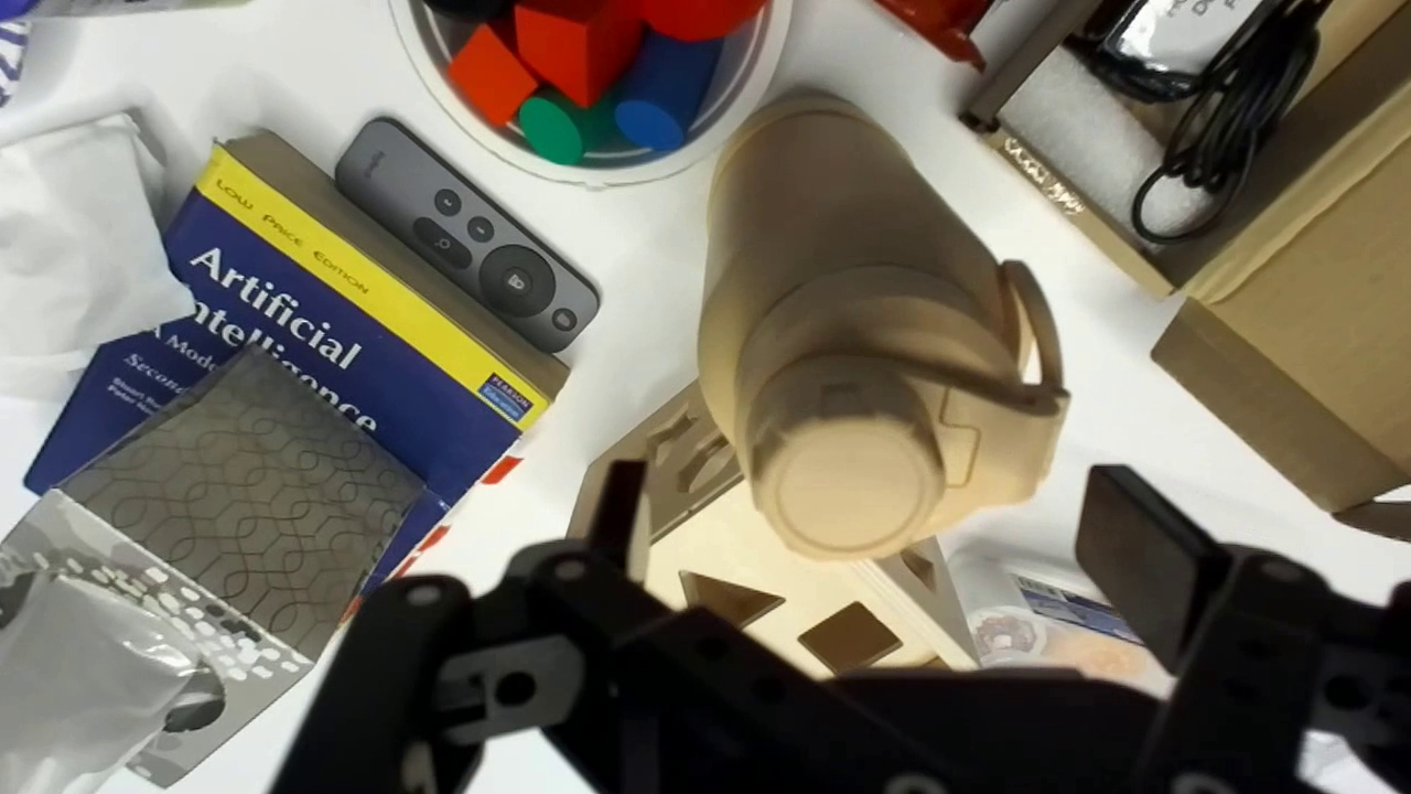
narrower than 6.2 cm, the round tan cap at (x=844, y=455)?
Yes

what's the real distance the round tan cap at (x=844, y=455) to the bottle at (x=874, y=329)
[centimeters]
Around 3.1 cm

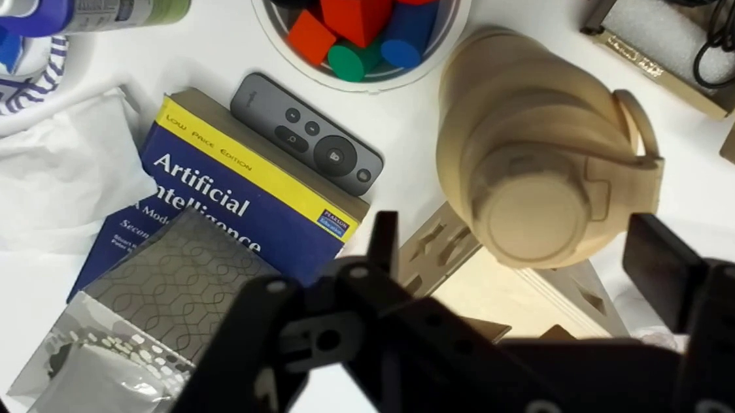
what's the real distance the round tan cap at (x=530, y=206) to the bottle at (x=547, y=181)
[centimeters]
Around 1.0 cm

